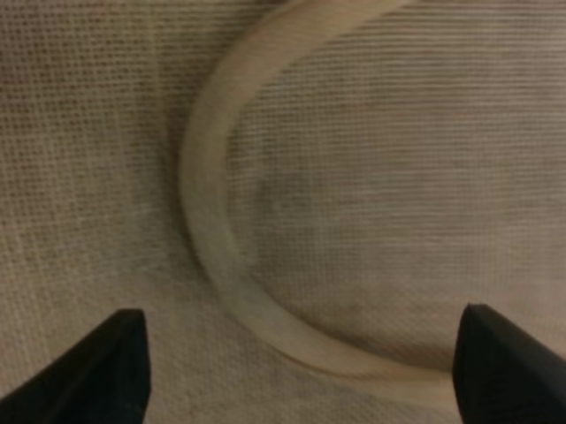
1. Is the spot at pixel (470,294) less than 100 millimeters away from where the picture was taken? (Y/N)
N
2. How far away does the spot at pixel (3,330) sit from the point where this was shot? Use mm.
164
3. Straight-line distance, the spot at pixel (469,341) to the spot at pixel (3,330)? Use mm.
134
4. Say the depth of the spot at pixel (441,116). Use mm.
159
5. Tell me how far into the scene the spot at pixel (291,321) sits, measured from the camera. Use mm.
169
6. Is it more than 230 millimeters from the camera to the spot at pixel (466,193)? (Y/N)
N
